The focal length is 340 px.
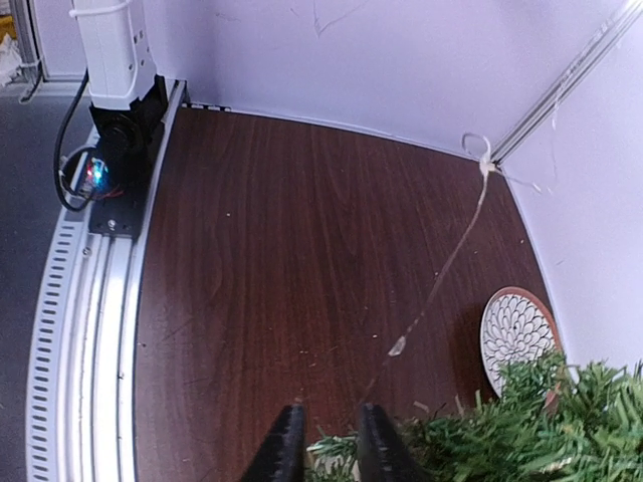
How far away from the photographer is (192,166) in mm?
451

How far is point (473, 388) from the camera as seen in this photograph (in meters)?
0.428

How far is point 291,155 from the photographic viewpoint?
0.522 m

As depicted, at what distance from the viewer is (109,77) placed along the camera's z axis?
0.254m

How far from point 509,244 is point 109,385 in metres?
0.686

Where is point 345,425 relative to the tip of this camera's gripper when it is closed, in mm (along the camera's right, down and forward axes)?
(20, 160, 260)

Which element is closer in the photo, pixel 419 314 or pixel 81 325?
pixel 81 325

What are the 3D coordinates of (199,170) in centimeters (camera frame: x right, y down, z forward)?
(-17.9, -9.7, 45.2)

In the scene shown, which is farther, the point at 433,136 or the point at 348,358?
the point at 433,136

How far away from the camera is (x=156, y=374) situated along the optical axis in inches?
12.29

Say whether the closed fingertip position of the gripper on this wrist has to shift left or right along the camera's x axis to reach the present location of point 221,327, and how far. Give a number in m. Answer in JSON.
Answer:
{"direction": "left", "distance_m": 0.120}

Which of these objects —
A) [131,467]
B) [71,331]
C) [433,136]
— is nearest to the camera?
[131,467]

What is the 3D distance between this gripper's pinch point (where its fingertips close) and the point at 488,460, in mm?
67

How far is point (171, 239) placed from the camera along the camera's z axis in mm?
391

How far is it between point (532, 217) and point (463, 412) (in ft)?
1.577

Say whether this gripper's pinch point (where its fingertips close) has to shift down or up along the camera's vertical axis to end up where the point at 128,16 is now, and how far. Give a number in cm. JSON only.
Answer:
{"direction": "up", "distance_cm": 24.7}

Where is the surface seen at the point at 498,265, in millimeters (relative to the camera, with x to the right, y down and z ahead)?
(313, 49, 566)

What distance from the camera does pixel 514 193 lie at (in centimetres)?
72.7

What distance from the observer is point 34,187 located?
0.345 metres

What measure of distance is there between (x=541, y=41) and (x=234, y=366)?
0.738m

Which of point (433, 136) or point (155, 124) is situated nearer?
point (155, 124)

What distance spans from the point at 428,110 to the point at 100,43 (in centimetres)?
59.8

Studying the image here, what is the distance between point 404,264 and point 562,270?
1.275 feet

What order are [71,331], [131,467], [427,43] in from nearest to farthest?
1. [131,467]
2. [71,331]
3. [427,43]

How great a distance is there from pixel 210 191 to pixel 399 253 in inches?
11.21

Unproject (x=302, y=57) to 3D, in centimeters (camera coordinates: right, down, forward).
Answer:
(-4.0, -30.6, 52.0)

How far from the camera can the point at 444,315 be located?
47.2cm
